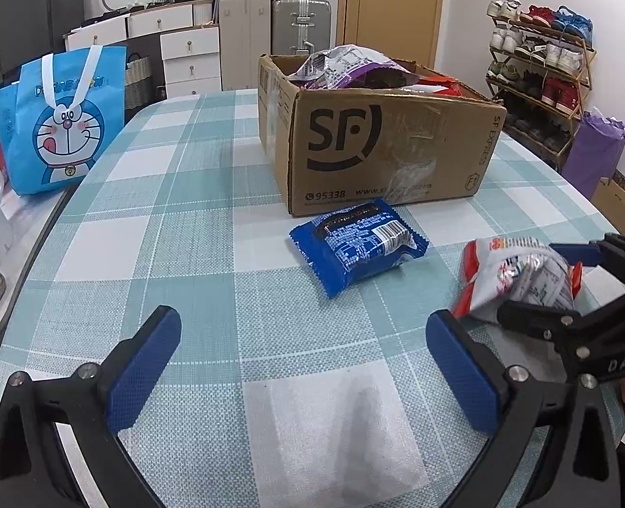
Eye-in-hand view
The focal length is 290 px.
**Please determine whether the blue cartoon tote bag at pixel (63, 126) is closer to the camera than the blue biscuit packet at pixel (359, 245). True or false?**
False

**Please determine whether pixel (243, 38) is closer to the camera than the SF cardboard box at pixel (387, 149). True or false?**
False

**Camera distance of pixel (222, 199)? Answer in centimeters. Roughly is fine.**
That's 30 cm.

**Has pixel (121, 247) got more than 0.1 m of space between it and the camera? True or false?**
True

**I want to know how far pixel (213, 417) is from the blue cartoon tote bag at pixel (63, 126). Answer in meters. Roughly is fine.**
Just about 0.63 m.

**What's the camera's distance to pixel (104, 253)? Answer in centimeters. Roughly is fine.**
Around 23 cm.

